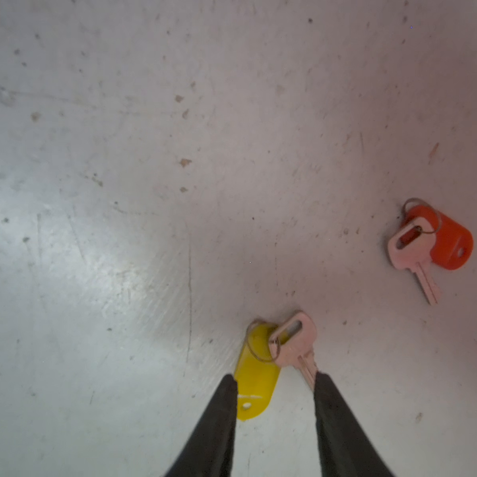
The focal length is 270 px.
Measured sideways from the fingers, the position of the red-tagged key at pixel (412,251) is 72 millimeters to the right.
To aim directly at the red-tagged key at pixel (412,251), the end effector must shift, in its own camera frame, up.
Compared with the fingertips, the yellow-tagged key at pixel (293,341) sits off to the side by 12 millimeters to the right.
